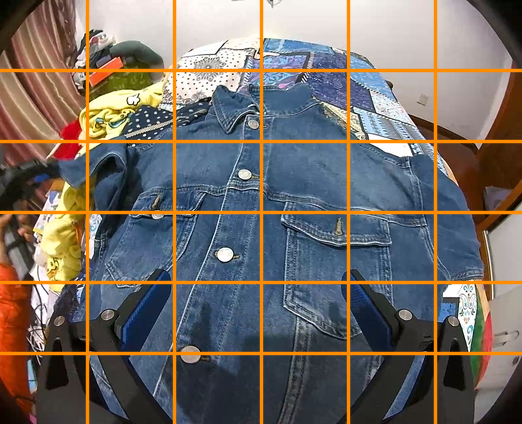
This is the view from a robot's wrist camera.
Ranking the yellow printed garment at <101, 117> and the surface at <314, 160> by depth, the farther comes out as the yellow printed garment at <101, 117>.
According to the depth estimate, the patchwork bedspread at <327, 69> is 41.5 centimetres from the camera.
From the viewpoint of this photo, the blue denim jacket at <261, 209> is 21.9 centimetres away.
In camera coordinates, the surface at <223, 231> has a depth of 21.0 centimetres.
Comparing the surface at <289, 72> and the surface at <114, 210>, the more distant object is the surface at <289, 72>.
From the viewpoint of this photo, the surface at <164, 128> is 38.9 centimetres away.
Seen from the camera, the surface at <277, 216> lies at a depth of 21.5 centimetres.
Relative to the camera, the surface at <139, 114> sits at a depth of 39.7 centimetres.
